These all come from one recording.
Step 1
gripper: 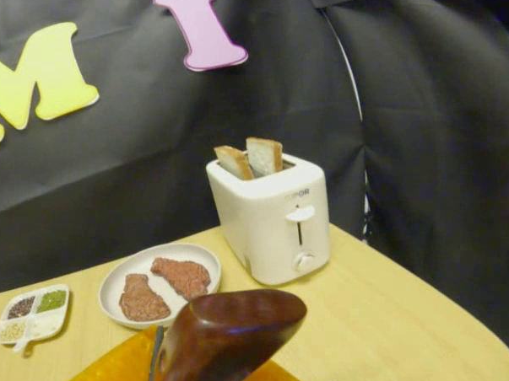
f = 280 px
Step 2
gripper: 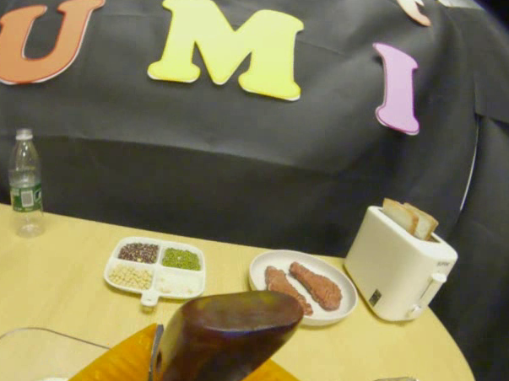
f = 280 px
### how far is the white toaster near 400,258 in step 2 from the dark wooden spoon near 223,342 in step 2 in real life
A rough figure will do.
About 44 centimetres

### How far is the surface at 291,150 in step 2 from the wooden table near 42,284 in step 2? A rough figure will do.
About 60 centimetres

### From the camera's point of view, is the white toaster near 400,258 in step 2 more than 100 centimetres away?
No

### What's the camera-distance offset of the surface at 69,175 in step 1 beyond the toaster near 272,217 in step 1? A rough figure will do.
About 19 centimetres

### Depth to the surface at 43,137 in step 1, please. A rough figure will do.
About 46 centimetres

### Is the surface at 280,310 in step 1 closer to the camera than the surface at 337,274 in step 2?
Yes

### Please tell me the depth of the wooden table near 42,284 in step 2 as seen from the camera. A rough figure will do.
About 28 centimetres

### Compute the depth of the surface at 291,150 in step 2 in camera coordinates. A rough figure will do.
About 66 centimetres

